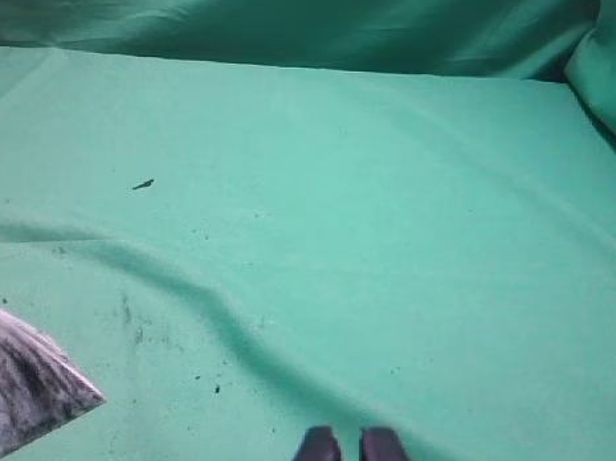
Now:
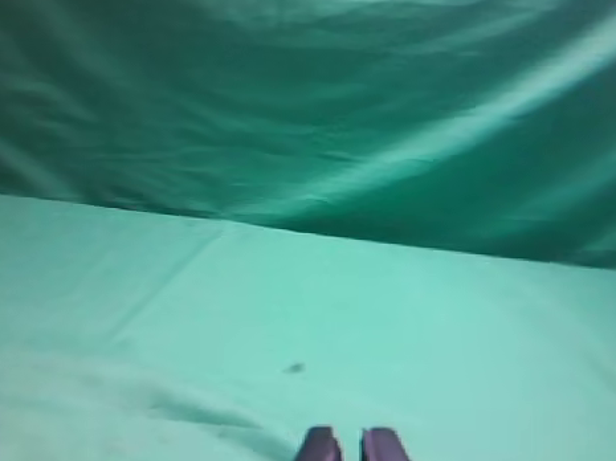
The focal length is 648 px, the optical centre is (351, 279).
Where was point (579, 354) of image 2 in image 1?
[448, 149]
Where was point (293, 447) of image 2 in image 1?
[147, 254]
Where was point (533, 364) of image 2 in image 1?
[402, 161]
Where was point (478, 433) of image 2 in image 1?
[349, 224]
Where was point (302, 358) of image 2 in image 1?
[152, 175]
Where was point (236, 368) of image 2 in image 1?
[74, 188]
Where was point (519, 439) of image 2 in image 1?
[391, 225]
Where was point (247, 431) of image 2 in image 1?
[91, 244]
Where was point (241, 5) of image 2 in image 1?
out of view
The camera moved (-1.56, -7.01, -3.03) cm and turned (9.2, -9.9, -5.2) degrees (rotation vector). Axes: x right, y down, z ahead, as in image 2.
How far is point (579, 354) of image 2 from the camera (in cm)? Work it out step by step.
Same point in image 1: (448, 149)
Lens distortion: small
Corrected for the turn = (448, 149) rotated by (-9.2, 9.9, 5.2) degrees = (571, 266)
Shift in y = 266 − 354 = -88 px
Pixels from centre = 266 − 279 = -13 px
Depth = (focal length × move down − pixels from centre × move ahead) ÷ shift = (648 × (-7.01) − (-13) × (-3.03)) ÷ (-88) = (-4542.48 − 39.39) ÷ (-88) = -4581.87 ÷ (-88) = 52.1 cm
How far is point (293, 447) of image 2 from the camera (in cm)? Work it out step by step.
Same point in image 1: (147, 254)
Lens distortion: small
Corrected for the turn = (147, 254) rotated by (-9.2, 9.9, 5.2) degrees = (263, 345)
Shift in y = 345 − 447 = -102 px
Pixels from centre = 345 − 279 = 66 px
Depth = (focal length × move down − pixels from centre × move ahead) ÷ shift = (648 × (-7.01) − 66 × (-3.03)) ÷ (-102) = (-4542.48 − (-199.98)) ÷ (-102) = -4342.5 ÷ (-102) = 42.6 cm
